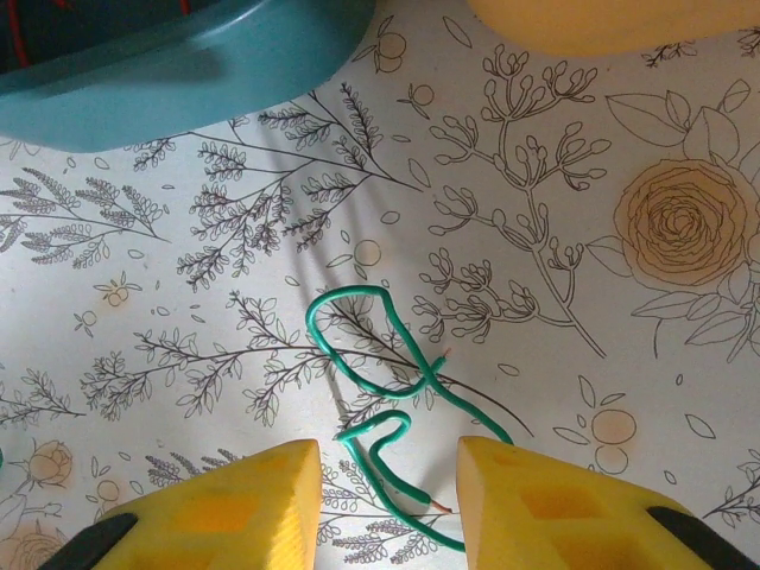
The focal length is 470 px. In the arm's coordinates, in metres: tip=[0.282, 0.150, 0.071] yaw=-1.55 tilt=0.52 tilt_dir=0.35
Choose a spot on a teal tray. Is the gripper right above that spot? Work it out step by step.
Teal tray: pixel (235, 58)
Where the gripper would land: (419, 403)
Error right in the image ≈ -0.038 m
Error up in the image ≈ 0.093 m
Image right, in the arm's axes = (cos(yaw), sin(yaw)) = (cos(-1.55), sin(-1.55)) = (0.021, -1.000)
Image up, in the arm's axes = (-sin(yaw), cos(yaw)) = (1.000, 0.021)
Move = error right * image right + error up * image up = -0.038 * (0.021, -1.000) + 0.093 * (1.000, 0.021) = (0.092, 0.040) m
Goal = tip + move = (0.282, 0.150) + (0.092, 0.040) = (0.374, 0.190) m
Distance to move = sqrt(0.092^2 + 0.040^2) = 0.100 m
Lined up (within 0.02 m)? 0.100 >= 0.02, so no
